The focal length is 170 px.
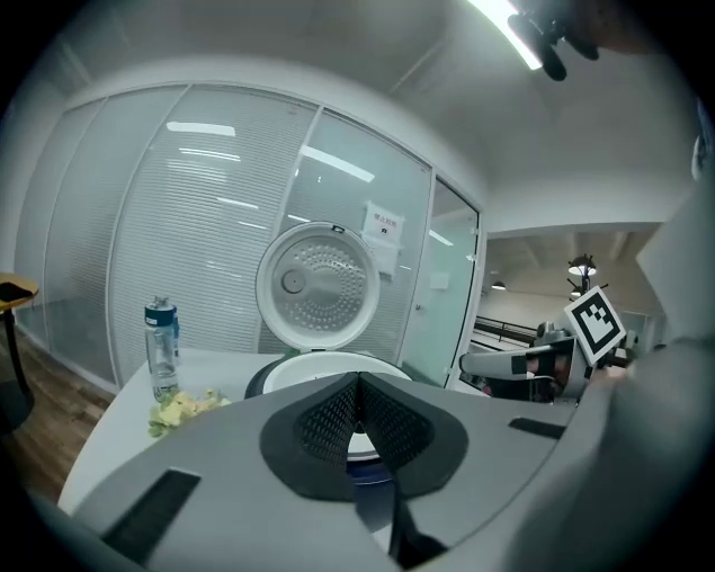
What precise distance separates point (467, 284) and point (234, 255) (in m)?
2.109

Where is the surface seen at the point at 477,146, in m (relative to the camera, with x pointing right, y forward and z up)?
(1.584, 1.583, 1.841)

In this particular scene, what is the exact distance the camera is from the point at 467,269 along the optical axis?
5.607 ft

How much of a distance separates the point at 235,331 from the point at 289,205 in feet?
2.770

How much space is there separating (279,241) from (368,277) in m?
0.211

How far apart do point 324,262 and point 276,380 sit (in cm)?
22.9

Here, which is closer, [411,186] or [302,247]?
[302,247]

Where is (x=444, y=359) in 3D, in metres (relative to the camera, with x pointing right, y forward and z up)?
(1.014, 1.770, -0.864)

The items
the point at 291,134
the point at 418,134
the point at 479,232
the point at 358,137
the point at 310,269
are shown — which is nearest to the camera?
the point at 310,269

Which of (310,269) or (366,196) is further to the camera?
(366,196)

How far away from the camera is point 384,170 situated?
1.235 metres

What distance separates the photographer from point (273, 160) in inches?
31.78

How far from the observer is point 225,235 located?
78.3 centimetres

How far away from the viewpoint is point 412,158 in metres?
1.354

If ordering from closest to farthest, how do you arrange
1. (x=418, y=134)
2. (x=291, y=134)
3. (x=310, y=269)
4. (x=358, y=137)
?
(x=310, y=269)
(x=291, y=134)
(x=358, y=137)
(x=418, y=134)

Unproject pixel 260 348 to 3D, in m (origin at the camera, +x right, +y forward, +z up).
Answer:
(-0.578, 0.902, -0.373)

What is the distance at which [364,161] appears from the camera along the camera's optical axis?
1.126 m

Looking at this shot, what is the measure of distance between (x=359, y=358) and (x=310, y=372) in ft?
0.323

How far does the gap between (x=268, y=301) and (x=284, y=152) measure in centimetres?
103.6

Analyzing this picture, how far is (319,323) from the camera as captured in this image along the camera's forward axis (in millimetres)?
344

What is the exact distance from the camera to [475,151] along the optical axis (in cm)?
162.3

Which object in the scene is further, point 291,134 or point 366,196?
point 366,196

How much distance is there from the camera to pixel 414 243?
1.415 meters
